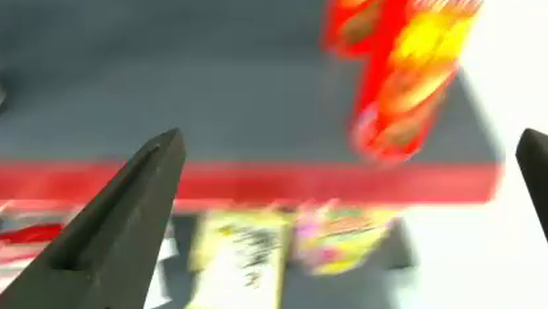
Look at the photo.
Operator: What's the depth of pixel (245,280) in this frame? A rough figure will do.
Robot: Roughly 0.72 metres.
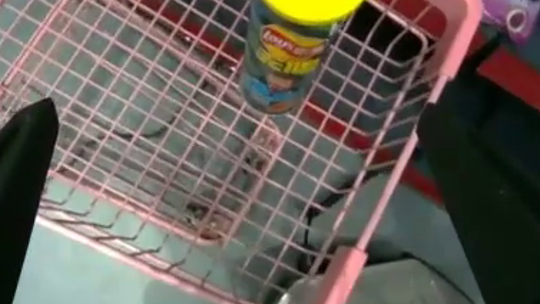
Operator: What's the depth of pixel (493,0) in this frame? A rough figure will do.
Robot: Roughly 0.63 metres.
